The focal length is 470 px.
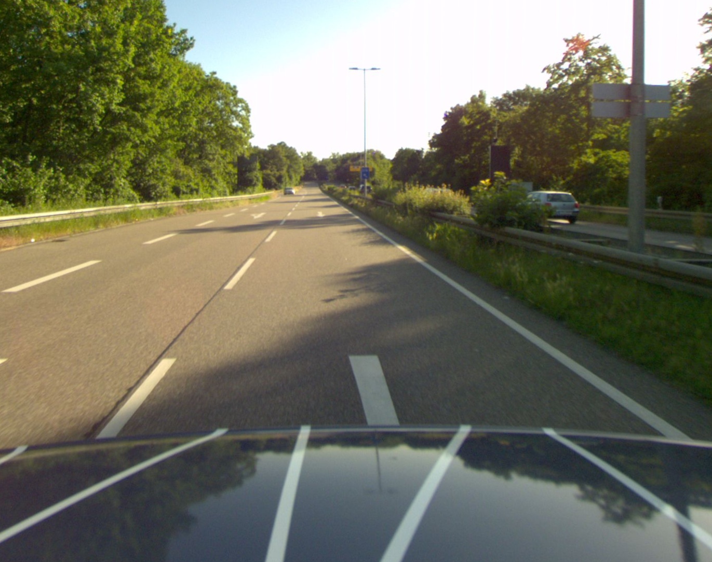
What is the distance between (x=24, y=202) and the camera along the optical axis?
16.7m

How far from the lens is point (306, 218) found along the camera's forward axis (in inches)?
904

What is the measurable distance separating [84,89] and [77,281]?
45.0 ft

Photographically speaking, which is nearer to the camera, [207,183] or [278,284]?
[278,284]

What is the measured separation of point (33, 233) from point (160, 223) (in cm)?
787

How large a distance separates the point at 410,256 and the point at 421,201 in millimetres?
7084

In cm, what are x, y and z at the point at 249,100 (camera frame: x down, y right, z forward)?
(-1870, -1143, 4615)

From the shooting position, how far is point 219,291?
24.8ft

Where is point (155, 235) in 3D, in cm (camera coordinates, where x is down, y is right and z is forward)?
(-153, -704, 1566)

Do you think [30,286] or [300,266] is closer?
[30,286]

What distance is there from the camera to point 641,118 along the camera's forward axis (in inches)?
227

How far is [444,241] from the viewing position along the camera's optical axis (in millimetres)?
11407

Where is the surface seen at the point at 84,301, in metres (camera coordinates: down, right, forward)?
(0.32, -4.13, 6.90)

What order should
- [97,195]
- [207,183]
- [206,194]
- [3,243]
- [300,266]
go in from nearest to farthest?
[300,266]
[3,243]
[97,195]
[206,194]
[207,183]

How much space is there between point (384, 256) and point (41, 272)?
728 cm

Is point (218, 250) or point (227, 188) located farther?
point (227, 188)

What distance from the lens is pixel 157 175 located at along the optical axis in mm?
32486

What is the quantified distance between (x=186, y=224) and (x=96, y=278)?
1171 cm

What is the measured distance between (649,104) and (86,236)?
16.2 meters

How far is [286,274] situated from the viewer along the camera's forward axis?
8.88m

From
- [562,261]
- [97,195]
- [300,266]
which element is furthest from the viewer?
[97,195]

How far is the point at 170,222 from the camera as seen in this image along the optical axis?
20768mm

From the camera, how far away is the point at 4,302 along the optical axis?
22.3ft
